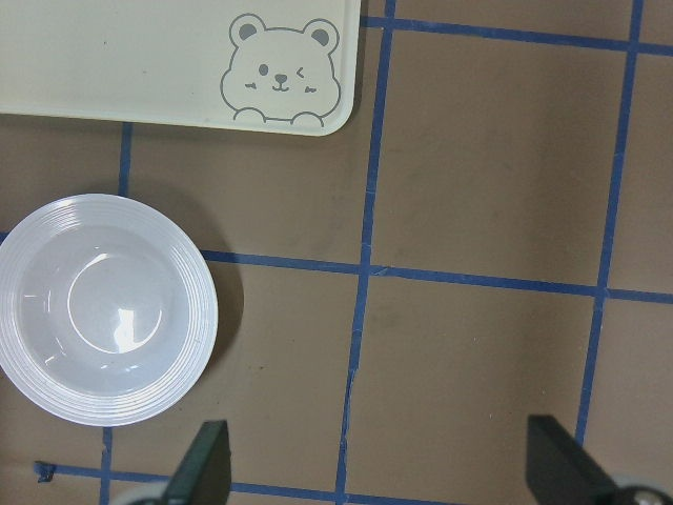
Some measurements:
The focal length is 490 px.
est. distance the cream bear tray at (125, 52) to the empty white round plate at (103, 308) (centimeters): 25.3
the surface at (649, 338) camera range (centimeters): 49.2
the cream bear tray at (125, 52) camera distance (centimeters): 47.2
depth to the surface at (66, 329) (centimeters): 48.9
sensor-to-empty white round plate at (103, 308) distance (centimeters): 49.0
